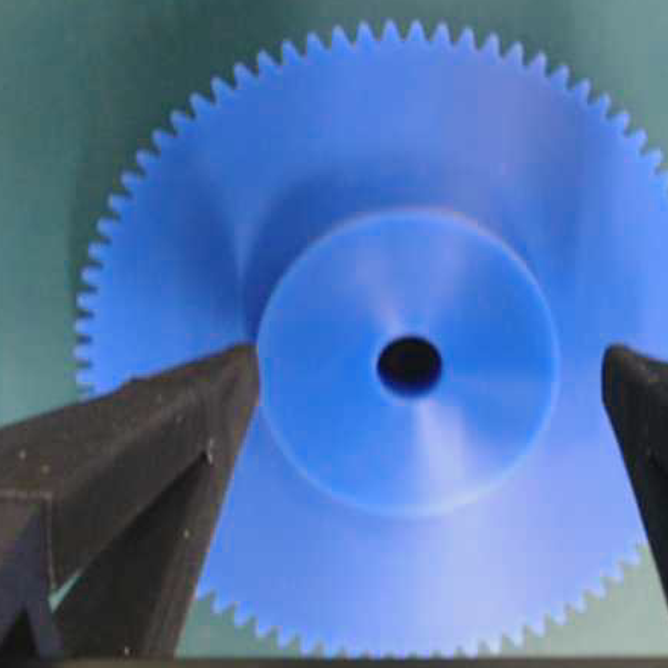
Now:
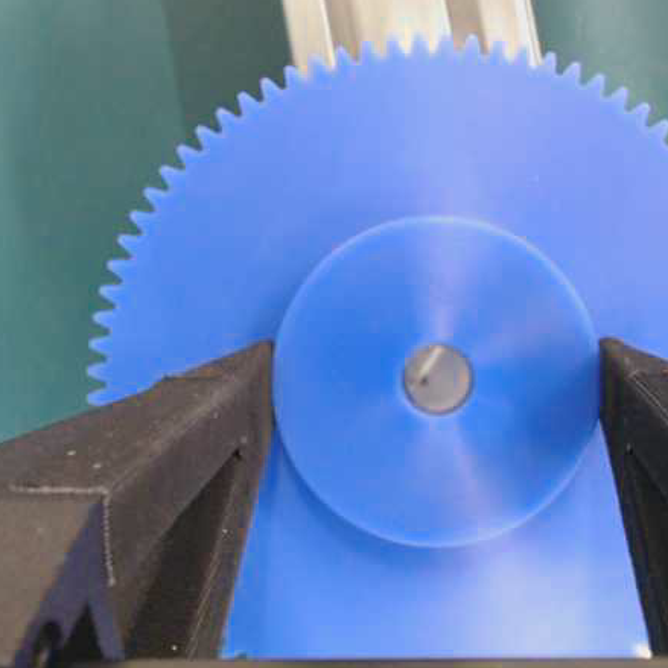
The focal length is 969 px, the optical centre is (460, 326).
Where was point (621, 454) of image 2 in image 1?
on the gripper
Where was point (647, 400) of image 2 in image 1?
on the gripper
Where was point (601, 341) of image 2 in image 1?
moved
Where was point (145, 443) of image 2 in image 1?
on the gripper
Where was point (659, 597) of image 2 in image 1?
on the gripper
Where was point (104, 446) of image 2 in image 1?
on the gripper
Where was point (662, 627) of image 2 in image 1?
on the gripper
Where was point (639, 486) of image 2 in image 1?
on the gripper
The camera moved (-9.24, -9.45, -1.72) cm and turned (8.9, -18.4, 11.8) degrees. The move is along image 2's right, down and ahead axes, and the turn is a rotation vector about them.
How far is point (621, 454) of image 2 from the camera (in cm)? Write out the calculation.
Same point in image 1: it moves with the camera, so can't triangulate
Depth ≈ 13.4 cm
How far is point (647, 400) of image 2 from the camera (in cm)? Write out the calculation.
Same point in image 1: it moves with the camera, so can't triangulate
Depth ≈ 12.1 cm
